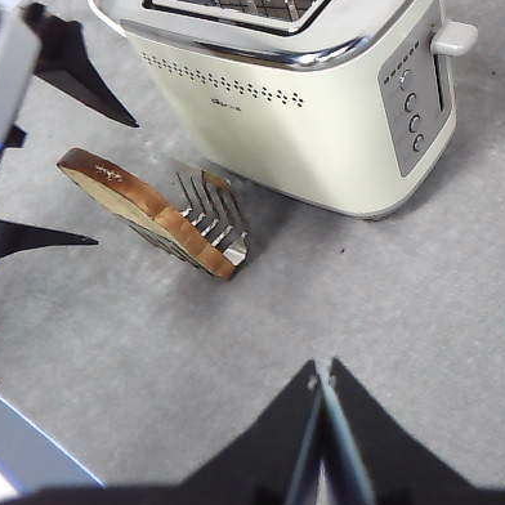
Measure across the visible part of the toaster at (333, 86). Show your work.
Physical size ≈ 24.2 cm
Edges: (159, 86), (452, 86)
Size in the image = 452 - 159 = 293 px
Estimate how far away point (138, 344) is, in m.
0.50
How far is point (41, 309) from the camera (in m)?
0.55
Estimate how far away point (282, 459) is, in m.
0.09
